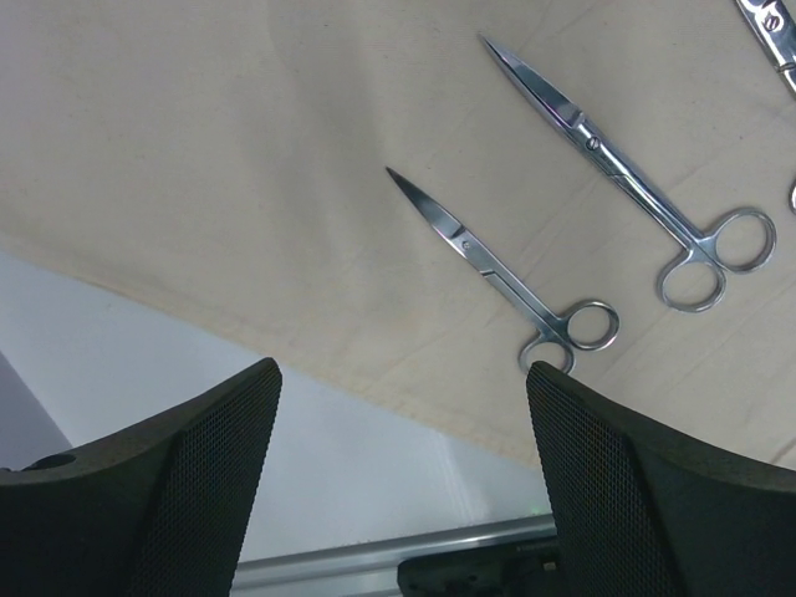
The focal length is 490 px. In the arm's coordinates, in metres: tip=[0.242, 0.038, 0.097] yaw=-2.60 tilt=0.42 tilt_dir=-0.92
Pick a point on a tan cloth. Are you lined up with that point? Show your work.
Tan cloth: at (197, 148)
Where the gripper would land: (413, 269)
Error right in the image ≈ -0.090 m
Error up in the image ≈ 0.053 m
Image right, in the arm's axes = (cos(yaw), sin(yaw)) = (cos(-2.60), sin(-2.60)) = (-0.857, -0.516)
Image up, in the arm's axes = (-sin(yaw), cos(yaw)) = (0.516, -0.857)
Move = error right × image right + error up × image up = -0.090 × (-0.857, -0.516) + 0.053 × (0.516, -0.857) = (0.104, 0.001) m
New position = tip + move = (0.242, 0.038) + (0.104, 0.001) = (0.346, 0.039) m
Distance to move = √(0.104² + 0.001²) = 0.104 m
Lined up (within 0.02 m)? 0.104 ≥ 0.02, so no
